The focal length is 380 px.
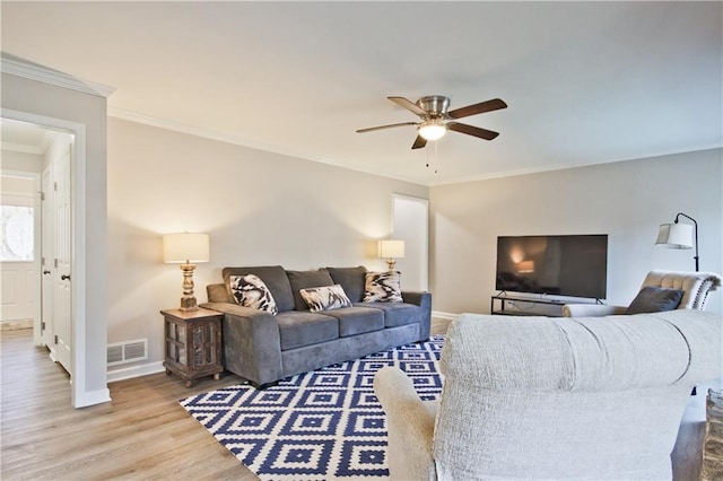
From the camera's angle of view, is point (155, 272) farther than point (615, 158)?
No

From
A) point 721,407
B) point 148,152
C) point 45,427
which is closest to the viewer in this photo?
point 721,407

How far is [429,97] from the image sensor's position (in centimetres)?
294

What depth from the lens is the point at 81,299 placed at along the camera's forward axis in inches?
111

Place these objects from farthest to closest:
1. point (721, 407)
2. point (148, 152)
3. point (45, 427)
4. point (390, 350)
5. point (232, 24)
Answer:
point (390, 350) → point (148, 152) → point (45, 427) → point (232, 24) → point (721, 407)

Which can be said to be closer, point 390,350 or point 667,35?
point 667,35

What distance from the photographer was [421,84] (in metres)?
2.76

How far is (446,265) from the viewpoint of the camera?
6473mm

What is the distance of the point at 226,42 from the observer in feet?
7.34

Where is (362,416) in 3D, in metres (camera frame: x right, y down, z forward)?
(0.00, 1.22, 2.67)

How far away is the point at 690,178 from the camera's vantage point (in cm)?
437

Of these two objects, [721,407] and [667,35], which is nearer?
[721,407]

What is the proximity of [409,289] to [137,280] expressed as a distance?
4.20 metres

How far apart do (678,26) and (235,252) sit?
12.9 ft

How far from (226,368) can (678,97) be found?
4296mm

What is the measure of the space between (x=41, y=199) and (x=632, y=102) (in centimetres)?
610

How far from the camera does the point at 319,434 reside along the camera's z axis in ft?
7.89

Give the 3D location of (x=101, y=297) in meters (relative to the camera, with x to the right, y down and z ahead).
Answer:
(-1.96, 0.43, 2.89)

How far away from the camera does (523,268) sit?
17.5ft

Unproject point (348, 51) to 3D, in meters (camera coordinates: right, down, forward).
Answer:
(-0.08, -1.14, 2.31)

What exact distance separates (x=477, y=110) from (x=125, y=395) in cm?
341

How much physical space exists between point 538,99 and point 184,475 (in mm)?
3420

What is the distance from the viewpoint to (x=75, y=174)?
2.80 metres
